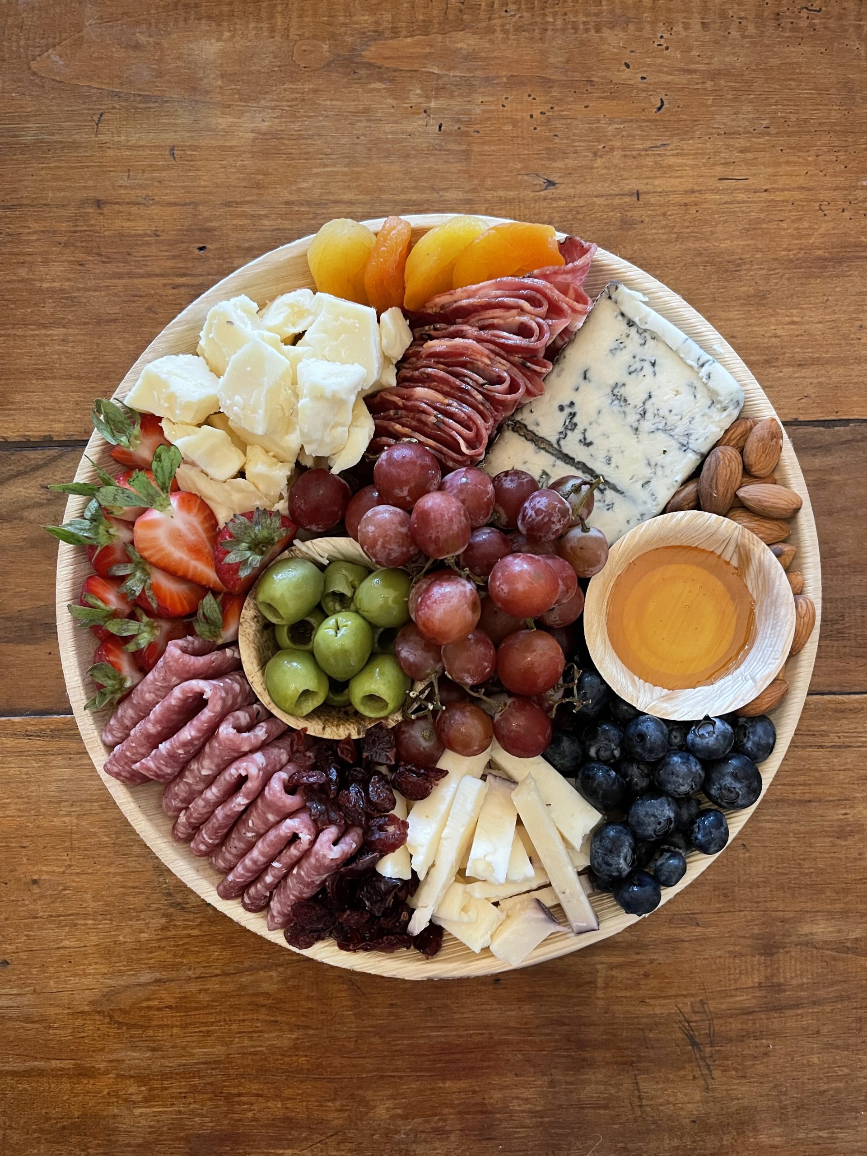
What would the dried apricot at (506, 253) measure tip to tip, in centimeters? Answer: 3.5
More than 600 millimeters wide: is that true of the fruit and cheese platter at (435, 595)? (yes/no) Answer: No
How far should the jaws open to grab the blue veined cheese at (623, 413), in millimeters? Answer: 61
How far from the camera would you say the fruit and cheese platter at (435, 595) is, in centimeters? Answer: 32.7
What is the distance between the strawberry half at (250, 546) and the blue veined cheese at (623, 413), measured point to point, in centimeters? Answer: 13.5
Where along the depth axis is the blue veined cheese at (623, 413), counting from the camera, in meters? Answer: 0.368
